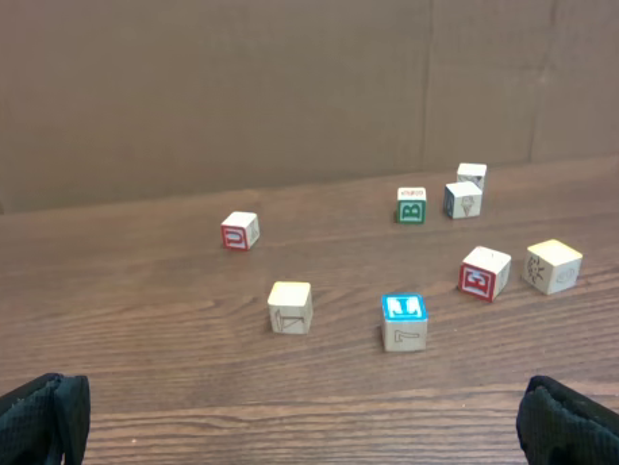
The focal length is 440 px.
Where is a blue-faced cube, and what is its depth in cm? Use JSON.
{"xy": [407, 318], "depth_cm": 31.0}
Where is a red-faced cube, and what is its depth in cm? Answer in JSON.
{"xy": [484, 269], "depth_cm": 35.1}
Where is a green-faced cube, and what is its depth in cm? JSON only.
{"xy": [412, 195], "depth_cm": 47.6}
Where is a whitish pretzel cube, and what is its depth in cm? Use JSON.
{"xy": [553, 261], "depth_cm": 35.0}
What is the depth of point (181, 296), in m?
0.413
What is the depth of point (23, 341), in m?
0.381
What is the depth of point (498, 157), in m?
0.597
